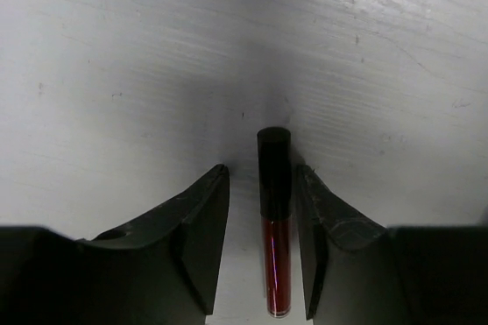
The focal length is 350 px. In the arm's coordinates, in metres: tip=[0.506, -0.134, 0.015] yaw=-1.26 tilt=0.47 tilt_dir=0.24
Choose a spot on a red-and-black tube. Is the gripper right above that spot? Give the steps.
Red-and-black tube: pixel (273, 140)
Spot straight below the gripper: (261, 171)
Offset right in the image ≈ 0.005 m
Offset up in the image ≈ 0.018 m
Image right, in the arm's axes = (cos(yaw), sin(yaw)) = (cos(-1.26), sin(-1.26)) = (0.306, -0.952)
Image up, in the arm's axes = (-sin(yaw), cos(yaw)) = (0.952, 0.306)
Move = offset right · image right + offset up · image up = 0.005 · (0.306, -0.952) + 0.018 · (0.952, 0.306) = (0.019, 0.001) m
Goal = tip + move = (0.506, -0.134) + (0.019, 0.001) = (0.525, -0.133) m
Length of the move = √(0.019² + 0.001²) = 0.019 m
Lined up (within 0.02 m)? 0.019 < 0.02, so yes
